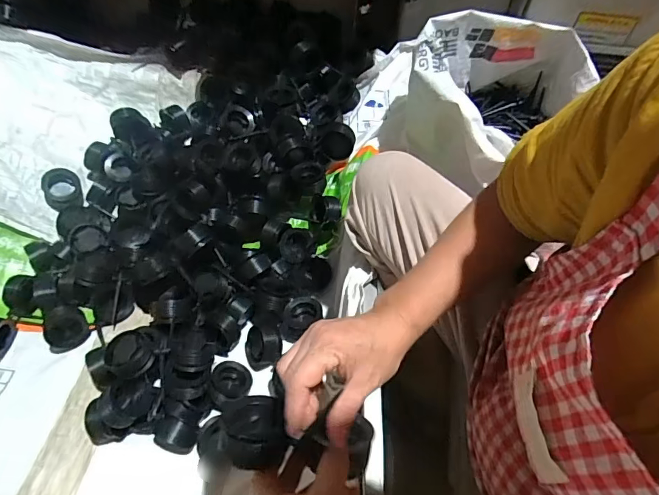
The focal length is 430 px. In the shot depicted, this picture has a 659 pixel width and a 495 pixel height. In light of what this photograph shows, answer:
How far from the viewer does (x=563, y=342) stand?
0.234 m

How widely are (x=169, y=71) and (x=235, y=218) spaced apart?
389 millimetres

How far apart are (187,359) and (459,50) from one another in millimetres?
631

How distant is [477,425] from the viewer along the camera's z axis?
37.8cm

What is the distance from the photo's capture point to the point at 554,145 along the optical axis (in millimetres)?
293

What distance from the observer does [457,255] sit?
0.380 m

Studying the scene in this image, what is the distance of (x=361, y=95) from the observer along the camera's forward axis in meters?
0.828

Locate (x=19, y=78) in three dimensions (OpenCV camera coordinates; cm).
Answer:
(-58.3, -31.9, 83.6)

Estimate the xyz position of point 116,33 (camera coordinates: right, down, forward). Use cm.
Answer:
(-51.6, -52.0, 106.7)

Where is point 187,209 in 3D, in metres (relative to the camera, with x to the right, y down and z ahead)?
(-0.236, -0.064, 0.731)

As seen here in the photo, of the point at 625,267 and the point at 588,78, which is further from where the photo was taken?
the point at 588,78

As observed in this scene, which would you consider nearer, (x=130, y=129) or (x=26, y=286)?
(x=26, y=286)

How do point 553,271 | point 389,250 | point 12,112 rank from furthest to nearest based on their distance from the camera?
point 12,112
point 389,250
point 553,271

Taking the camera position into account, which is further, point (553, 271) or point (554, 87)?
point (554, 87)

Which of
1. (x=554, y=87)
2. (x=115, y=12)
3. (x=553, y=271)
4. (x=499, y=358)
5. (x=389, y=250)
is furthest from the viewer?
(x=115, y=12)

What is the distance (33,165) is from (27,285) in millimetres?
221

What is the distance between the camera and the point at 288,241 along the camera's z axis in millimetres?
736

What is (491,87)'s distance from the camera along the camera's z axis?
75.0 centimetres

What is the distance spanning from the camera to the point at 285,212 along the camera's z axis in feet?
2.440

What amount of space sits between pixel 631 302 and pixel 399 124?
59.3 centimetres

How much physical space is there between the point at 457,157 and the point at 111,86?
693mm

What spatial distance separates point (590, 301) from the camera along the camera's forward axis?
23.3cm

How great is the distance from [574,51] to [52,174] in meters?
0.893
